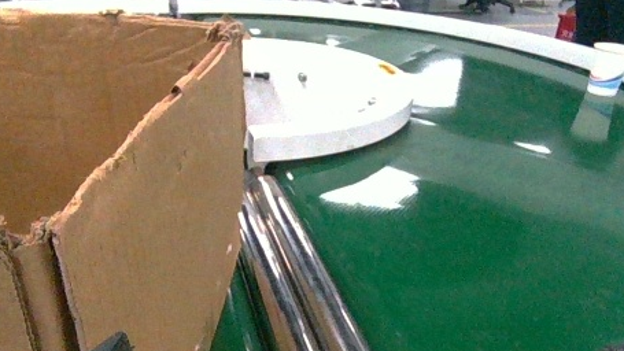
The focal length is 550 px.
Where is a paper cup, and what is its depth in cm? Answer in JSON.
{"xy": [612, 56], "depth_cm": 98.5}
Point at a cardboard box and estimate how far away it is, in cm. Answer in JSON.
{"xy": [73, 141], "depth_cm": 45.0}
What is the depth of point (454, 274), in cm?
51.7
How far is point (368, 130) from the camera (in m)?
0.753
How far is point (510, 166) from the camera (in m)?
0.744
